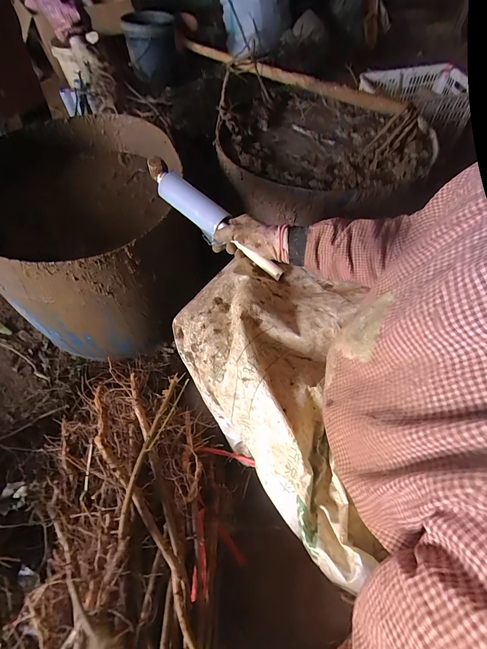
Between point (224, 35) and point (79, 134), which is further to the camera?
point (224, 35)

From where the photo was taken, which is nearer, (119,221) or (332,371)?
(332,371)

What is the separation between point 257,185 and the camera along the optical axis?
71.2cm

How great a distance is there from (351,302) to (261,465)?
10.78 inches

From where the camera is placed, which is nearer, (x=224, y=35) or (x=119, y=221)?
(x=119, y=221)

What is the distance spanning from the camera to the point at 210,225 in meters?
0.578

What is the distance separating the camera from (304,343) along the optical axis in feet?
1.564

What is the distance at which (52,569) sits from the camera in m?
0.531

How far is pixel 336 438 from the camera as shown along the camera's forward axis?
293mm

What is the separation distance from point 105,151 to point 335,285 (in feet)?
2.732

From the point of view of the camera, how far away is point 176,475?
21.62 inches

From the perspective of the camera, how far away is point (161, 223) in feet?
2.063

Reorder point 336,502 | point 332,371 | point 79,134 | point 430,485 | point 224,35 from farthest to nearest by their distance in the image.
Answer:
point 224,35, point 79,134, point 336,502, point 332,371, point 430,485

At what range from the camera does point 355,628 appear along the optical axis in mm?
237

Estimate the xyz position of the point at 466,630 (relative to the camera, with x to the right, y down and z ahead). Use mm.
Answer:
(97, 133, 138)

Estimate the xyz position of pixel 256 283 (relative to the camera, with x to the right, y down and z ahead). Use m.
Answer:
(0.020, -0.067, 0.516)

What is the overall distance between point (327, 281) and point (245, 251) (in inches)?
5.95

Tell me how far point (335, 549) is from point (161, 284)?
0.588 metres

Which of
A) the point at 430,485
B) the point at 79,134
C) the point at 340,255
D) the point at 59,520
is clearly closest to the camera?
the point at 430,485

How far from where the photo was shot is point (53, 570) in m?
0.531

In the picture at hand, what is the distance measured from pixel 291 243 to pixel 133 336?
49.5 cm

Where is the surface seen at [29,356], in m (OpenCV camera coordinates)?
(-0.623, 0.093, 0.924)

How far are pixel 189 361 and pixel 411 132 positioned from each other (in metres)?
0.772
